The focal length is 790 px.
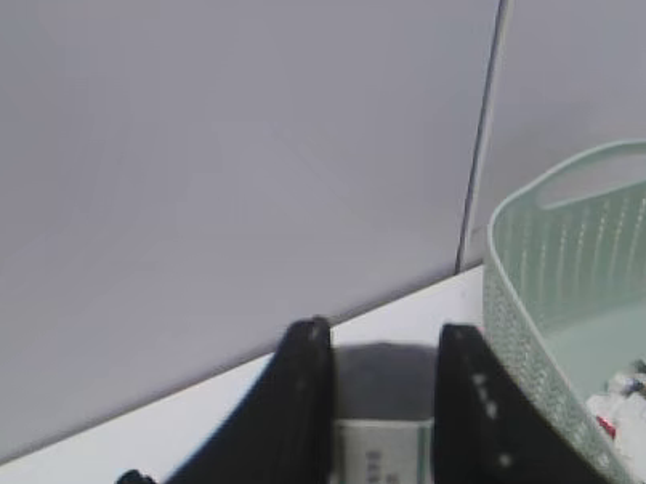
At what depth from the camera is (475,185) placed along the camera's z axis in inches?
14.56

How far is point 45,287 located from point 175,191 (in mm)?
57

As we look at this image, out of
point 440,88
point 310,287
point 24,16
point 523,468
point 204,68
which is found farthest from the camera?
point 310,287

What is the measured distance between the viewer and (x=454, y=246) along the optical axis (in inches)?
15.59

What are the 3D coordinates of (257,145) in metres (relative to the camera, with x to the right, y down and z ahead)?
(-0.024, -0.036, 0.291)

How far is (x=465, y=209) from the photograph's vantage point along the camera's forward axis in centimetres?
38.0

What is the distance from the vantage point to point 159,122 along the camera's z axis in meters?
0.265

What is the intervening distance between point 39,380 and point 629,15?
29.0 centimetres

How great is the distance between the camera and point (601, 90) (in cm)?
36.5

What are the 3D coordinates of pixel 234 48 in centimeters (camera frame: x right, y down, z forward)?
(-2.9, -6.4, 25.8)

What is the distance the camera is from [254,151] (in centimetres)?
29.3

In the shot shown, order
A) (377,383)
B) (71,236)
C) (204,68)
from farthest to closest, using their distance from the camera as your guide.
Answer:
(71,236)
(204,68)
(377,383)

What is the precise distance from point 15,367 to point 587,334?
0.251 m

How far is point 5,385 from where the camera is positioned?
12.44 inches

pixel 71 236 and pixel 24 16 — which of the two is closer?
pixel 24 16

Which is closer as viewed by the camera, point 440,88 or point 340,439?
point 340,439

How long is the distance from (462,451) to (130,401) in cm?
28.6

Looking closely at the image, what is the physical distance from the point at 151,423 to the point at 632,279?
23.3 cm

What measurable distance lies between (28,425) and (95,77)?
163 mm

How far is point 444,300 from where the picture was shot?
1.297 ft

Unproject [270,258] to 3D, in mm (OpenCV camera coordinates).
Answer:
(-22, 7, 338)

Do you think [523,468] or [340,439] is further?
[340,439]

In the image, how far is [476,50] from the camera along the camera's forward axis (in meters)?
0.310
